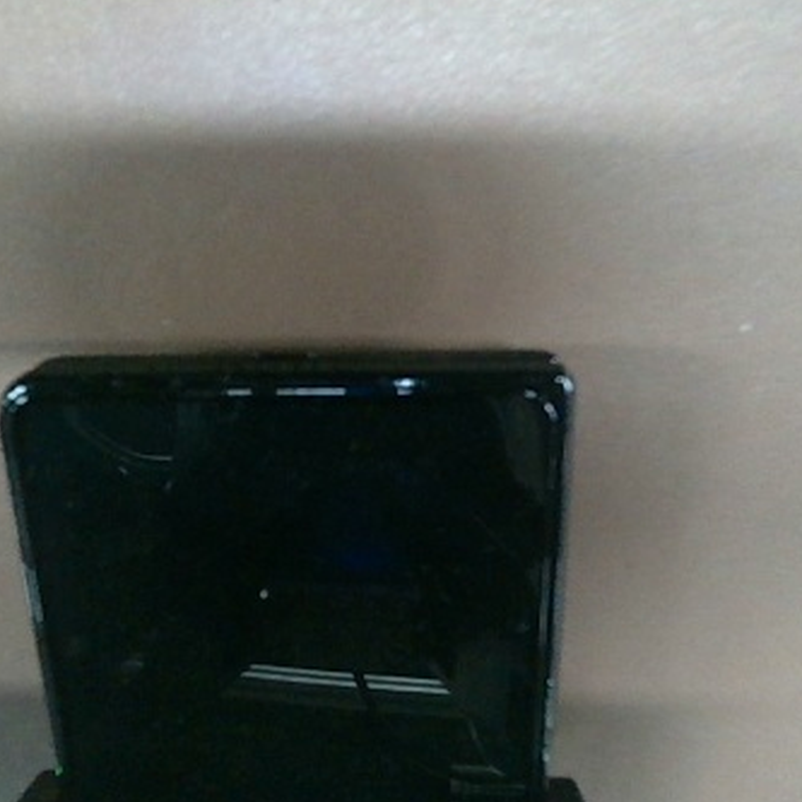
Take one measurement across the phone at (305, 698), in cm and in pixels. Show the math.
True size ~ 6.7 cm
Endpoints: (50, 702), (549, 695)
Size in the image = sqrt((549 - 50)**2 + (702 - 695)**2) = 499 px
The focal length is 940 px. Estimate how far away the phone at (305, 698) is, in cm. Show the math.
Depth = focal length * true size / size in the image = 940 * 6.7 / 499 = 12.6 cm
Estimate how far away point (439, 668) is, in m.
0.121
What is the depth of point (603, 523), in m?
0.142
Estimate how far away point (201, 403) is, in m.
0.110
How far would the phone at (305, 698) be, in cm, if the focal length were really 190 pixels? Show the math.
Depth = focal length * true size / size in the image = 190 * 6.7 / 499 = 2.6 cm
